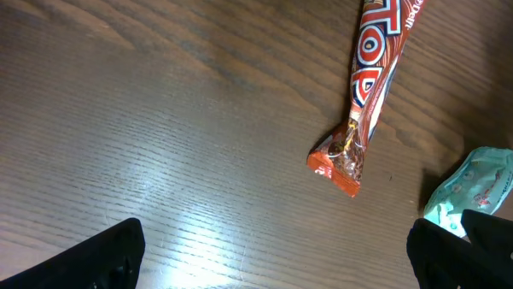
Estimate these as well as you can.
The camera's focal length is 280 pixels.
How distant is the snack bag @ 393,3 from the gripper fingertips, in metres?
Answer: The separation between the fingertips and the snack bag @ 393,3 measures 0.204 metres.
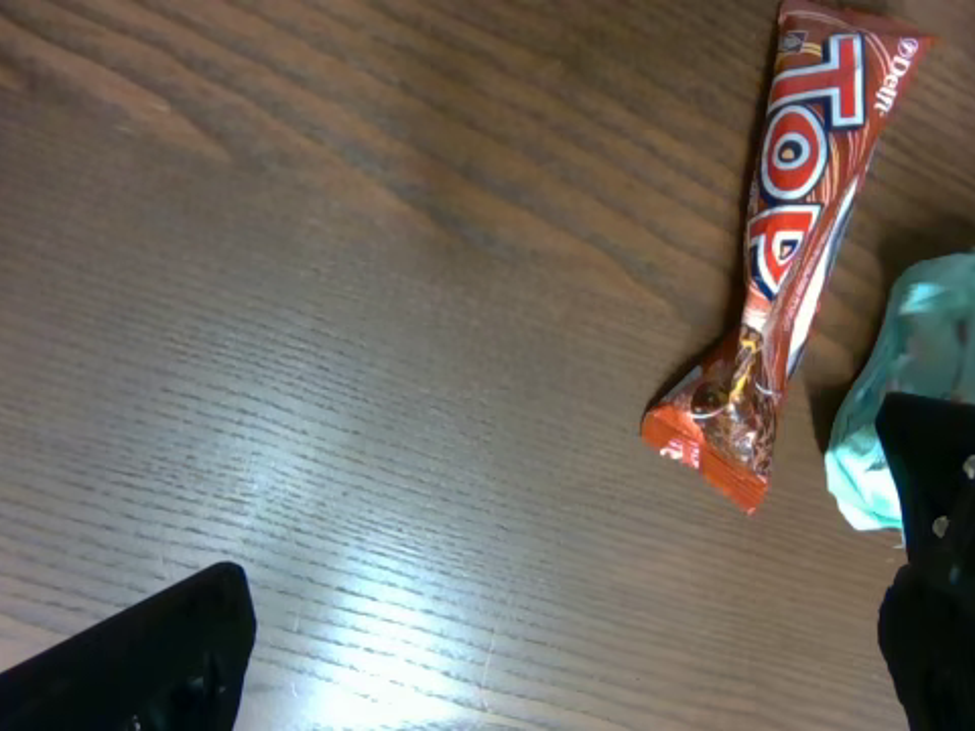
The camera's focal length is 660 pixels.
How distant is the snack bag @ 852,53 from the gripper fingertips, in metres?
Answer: The separation between the fingertips and the snack bag @ 852,53 measures 0.204 metres.
